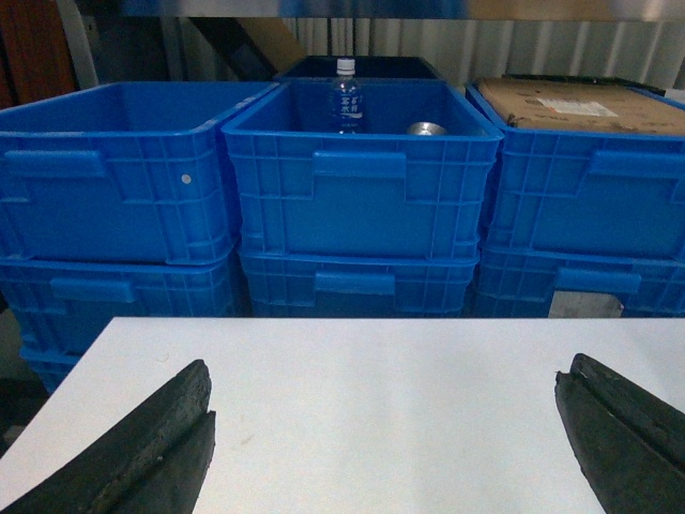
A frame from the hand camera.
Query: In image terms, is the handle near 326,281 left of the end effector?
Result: yes
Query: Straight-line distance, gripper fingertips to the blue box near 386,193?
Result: roughly 41.5 centimeters
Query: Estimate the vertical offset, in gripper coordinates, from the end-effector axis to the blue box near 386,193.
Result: 10.9 centimeters down
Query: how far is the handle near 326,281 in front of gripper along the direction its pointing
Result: roughly 38.9 centimeters
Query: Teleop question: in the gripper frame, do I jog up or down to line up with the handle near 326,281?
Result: down
